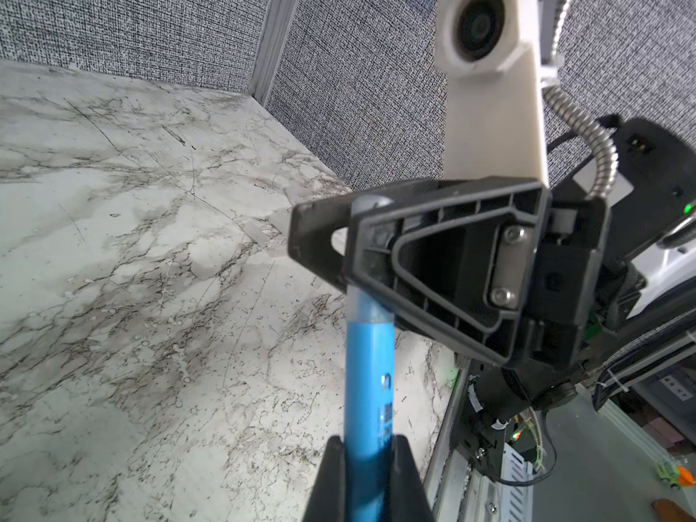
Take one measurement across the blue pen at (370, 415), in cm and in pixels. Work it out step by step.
Actual size ~ 1.4 cm
Edge pixels: (344, 415), (392, 416)
Size in pixels = sqrt((392 - 344)**2 + (416 - 415)**2) = 48 px
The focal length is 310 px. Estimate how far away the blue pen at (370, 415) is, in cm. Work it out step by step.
Depth = focal length * actual size / size in pixels = 310 * 1.4 / 48 = 9.0 cm
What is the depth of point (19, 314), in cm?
23.0
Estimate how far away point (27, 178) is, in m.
0.304
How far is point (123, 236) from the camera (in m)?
0.319
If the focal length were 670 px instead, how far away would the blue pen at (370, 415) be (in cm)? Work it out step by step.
Depth = focal length * actual size / size in pixels = 670 * 1.4 / 48 = 19.5 cm
